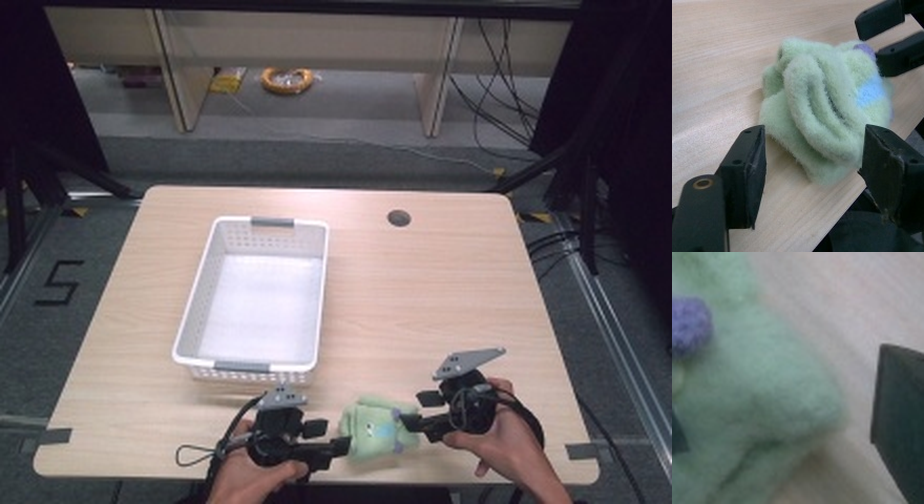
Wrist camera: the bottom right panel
Operator: For this image, is pixel <918, 384> less than 3 centimetres away from the camera?
A: Yes B: No
Robot: B
Operator: Between pixel <918, 384> and pixel <858, 315>, how far is it?
A: 7 centimetres B: 12 centimetres C: 5 centimetres D: 18 centimetres
Robot: A
Operator: ok so pixel <891, 422> and pixel <800, 311>, which one is further away from the camera in this shot
A: pixel <800, 311> B: pixel <891, 422>
Robot: A
Operator: What is the distance between the camera and pixel <840, 373>?
A: 7 centimetres B: 15 centimetres
Robot: B
Operator: Order pixel <913, 386> and pixel <858, 315> by distance to the camera: which is closest?
A: pixel <913, 386> B: pixel <858, 315>
Robot: A
Operator: What's the 3D distance pixel <891, 422> to pixel <862, 451>?
A: 3 centimetres B: 5 centimetres C: 18 centimetres D: 10 centimetres
Robot: B
Operator: I want to know how far pixel <862, 451> is from the camera.
A: 7 centimetres B: 14 centimetres
Robot: B
